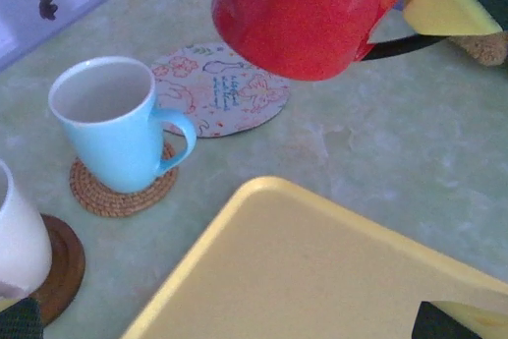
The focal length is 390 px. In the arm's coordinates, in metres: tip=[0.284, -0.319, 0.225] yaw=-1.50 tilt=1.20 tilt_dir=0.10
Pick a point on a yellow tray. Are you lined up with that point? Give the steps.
Yellow tray: pixel (287, 310)
Where the gripper would land if it went straight down: below the image
Gap right in the image ≈ 0.035 m
Gap up in the image ≈ 0.072 m
Image right, in the arm's axes = (cos(yaw), sin(yaw)) = (cos(-1.50), sin(-1.50)) = (0.071, -0.997)
Image up, in the arm's axes = (-sin(yaw), cos(yaw)) = (0.997, 0.071)
Move = gap right · image right + gap up · image up = 0.035 · (0.071, -0.997) + 0.072 · (0.997, 0.071) = (0.074, -0.030) m
Target = tip + move = (0.284, -0.319) + (0.074, -0.030) = (0.358, -0.349) m
Distance to move = √(0.074² + (-0.030)²) = 0.080 m
Lined up (within 0.02 m)? 0.080 ≥ 0.02, so no
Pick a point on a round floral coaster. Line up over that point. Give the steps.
Round floral coaster: pixel (226, 95)
Where the gripper would land if it went straight down: below the image
Gap right in the image ≈ -0.014 m
Gap up in the image ≈ 0.320 m
Image right, in the arm's axes = (cos(yaw), sin(yaw)) = (cos(-1.50), sin(-1.50)) = (0.071, -0.997)
Image up, in the arm's axes = (-sin(yaw), cos(yaw)) = (0.997, 0.071)
Move = gap right · image right + gap up · image up = -0.014 · (0.071, -0.997) + 0.320 · (0.997, 0.071) = (0.318, 0.037) m
Target = tip + move = (0.284, -0.319) + (0.318, 0.037) = (0.602, -0.282) m
Distance to move = √(0.318² + 0.037²) = 0.320 m
Already lined up (within 0.02 m)? 0.320 ≥ 0.02, so no
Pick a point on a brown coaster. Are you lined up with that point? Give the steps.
Brown coaster: pixel (58, 290)
Where the gripper would land if it went straight down: below the image
Gap right in the image ≈ -0.145 m
Gap up in the image ≈ 0.083 m
Image right, in the arm's axes = (cos(yaw), sin(yaw)) = (cos(-1.50), sin(-1.50)) = (0.071, -0.997)
Image up, in the arm's axes = (-sin(yaw), cos(yaw)) = (0.997, 0.071)
Move = gap right · image right + gap up · image up = -0.145 · (0.071, -0.997) + 0.083 · (0.997, 0.071) = (0.072, 0.150) m
Target = tip + move = (0.284, -0.319) + (0.072, 0.150) = (0.356, -0.169) m
Distance to move = √(0.072² + 0.150²) = 0.166 m
Lined up (within 0.02 m)? 0.166 ≥ 0.02, so no
